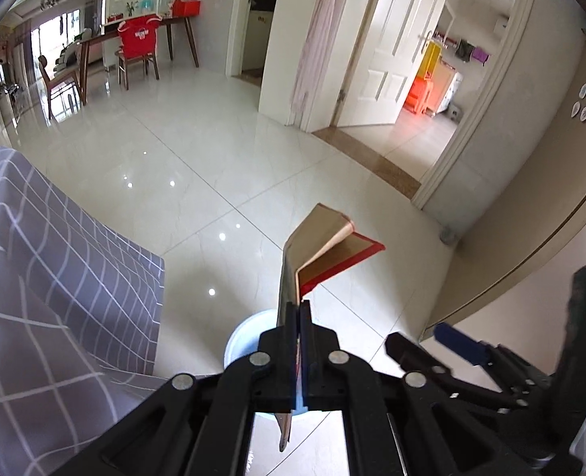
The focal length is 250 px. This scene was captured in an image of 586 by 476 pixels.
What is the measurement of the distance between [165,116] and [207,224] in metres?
1.12

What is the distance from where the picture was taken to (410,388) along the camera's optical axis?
0.194ft

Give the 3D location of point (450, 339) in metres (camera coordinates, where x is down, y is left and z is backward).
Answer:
(0.084, -0.132, -0.164)

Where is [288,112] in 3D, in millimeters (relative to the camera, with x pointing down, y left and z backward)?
(-813, 26, -1457)

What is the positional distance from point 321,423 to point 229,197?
93.1 centimetres

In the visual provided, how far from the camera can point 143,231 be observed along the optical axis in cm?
85.4

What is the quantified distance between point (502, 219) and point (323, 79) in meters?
1.19

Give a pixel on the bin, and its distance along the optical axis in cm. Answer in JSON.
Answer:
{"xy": [245, 336], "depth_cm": 51.7}

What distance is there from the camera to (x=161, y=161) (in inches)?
44.29

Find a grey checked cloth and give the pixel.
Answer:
(52, 280)

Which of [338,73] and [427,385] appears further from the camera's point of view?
[338,73]

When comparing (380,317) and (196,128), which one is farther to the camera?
(196,128)

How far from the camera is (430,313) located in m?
0.87

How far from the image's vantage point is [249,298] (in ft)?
2.58

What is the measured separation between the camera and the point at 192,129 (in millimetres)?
1357

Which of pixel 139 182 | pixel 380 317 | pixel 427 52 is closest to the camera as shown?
pixel 380 317

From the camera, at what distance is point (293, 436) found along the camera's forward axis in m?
0.54

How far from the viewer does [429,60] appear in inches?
76.47

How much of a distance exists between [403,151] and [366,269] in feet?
4.05
